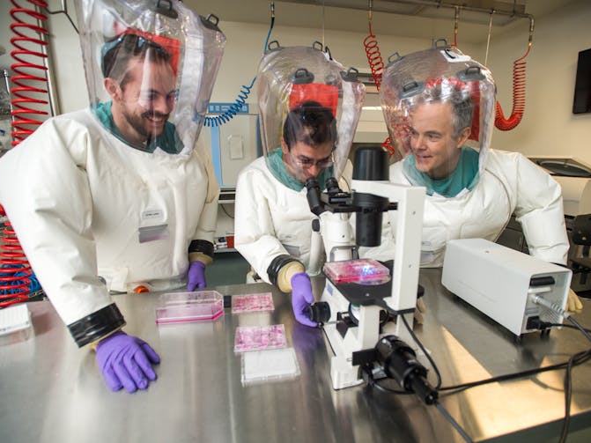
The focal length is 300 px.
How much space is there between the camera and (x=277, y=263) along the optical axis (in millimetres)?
951

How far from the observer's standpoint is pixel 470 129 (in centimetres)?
112

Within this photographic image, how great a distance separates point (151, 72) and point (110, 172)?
0.98 ft

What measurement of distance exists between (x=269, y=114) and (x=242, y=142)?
1.69m

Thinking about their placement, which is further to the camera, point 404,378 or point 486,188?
point 486,188

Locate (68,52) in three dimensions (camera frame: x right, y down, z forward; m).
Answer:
(-1.94, -1.45, 2.62)

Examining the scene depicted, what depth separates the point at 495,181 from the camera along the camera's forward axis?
1.17 meters

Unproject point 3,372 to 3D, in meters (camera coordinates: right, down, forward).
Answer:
(-0.61, 0.32, 0.64)

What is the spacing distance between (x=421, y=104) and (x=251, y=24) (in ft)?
8.16

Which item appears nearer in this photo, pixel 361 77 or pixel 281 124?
pixel 281 124

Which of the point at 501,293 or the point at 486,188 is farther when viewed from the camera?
the point at 486,188

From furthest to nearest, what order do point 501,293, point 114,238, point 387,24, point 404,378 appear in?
point 387,24 > point 114,238 > point 501,293 > point 404,378

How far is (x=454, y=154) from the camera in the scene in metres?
1.14

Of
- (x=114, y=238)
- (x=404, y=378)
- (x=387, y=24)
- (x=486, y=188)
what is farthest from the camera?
(x=387, y=24)

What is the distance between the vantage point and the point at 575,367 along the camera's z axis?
0.64 meters

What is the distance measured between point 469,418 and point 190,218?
3.22 feet

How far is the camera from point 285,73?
1.08 metres

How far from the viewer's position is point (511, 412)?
0.52 meters

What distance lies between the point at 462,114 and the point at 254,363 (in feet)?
3.59

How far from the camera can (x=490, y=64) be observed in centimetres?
330

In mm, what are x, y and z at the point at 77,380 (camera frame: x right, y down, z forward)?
(-440, 323, 620)

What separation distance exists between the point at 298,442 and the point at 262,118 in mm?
1012

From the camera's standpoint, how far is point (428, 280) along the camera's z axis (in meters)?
1.07
